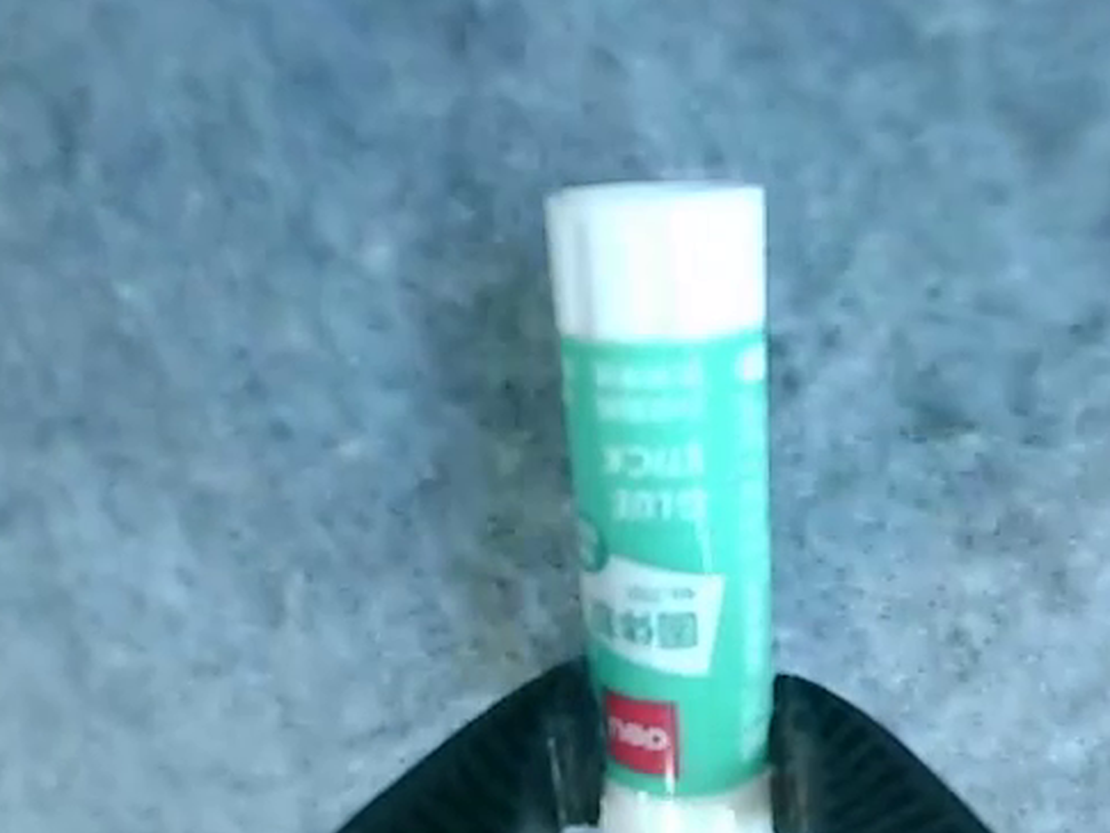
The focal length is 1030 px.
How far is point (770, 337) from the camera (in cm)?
11.8
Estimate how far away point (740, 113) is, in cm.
10.7
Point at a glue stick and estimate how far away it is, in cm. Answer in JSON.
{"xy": [657, 259], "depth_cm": 9.2}
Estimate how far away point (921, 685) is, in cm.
13.8
